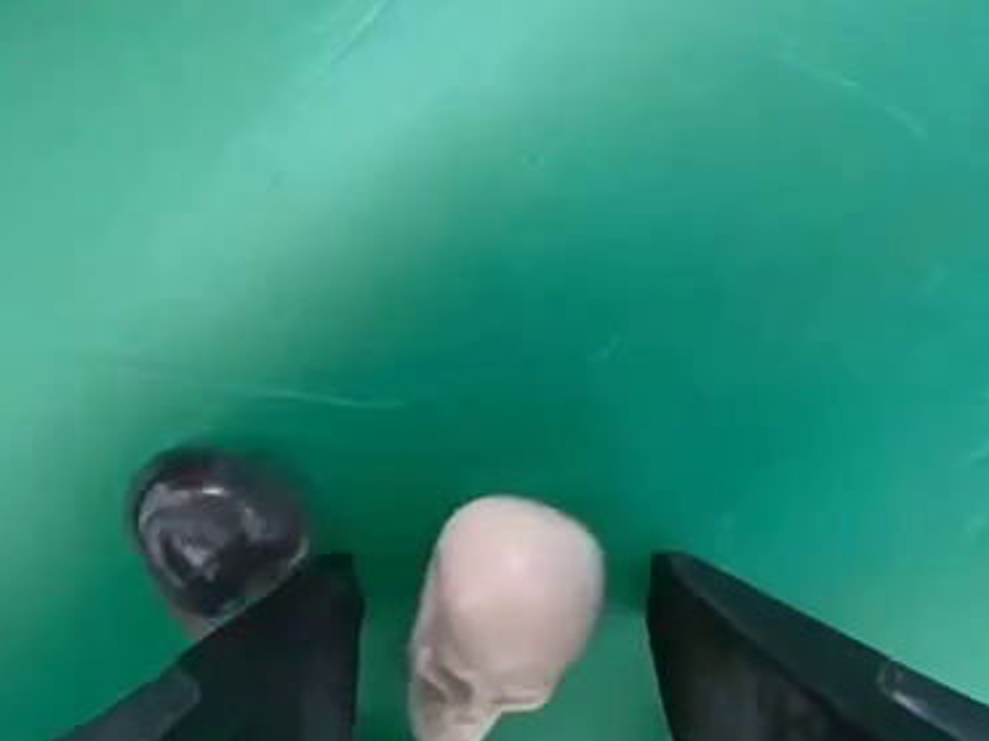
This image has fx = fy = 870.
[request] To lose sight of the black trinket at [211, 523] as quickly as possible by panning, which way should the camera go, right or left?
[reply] Right
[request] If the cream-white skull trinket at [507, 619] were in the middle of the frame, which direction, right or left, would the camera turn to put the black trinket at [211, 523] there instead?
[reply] Left
